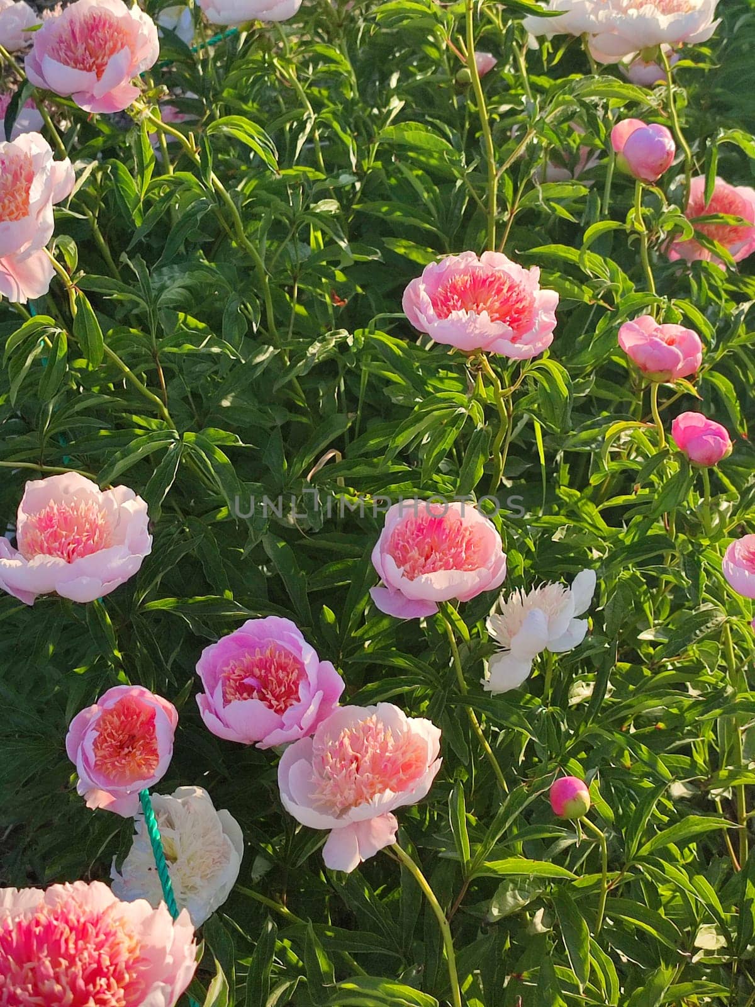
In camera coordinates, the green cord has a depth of 118.1 centimeters.
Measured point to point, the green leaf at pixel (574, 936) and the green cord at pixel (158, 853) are 34.8 centimeters apart.
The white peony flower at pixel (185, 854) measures 10.7 centimeters across.
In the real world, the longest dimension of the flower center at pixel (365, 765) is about 9.0 centimeters.
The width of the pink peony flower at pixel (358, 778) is 11.7 centimeters.
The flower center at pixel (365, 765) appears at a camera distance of 113.5 centimeters.
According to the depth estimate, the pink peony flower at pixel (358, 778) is 113.1 centimeters from the camera.
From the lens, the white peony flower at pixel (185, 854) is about 121.3 centimeters away.
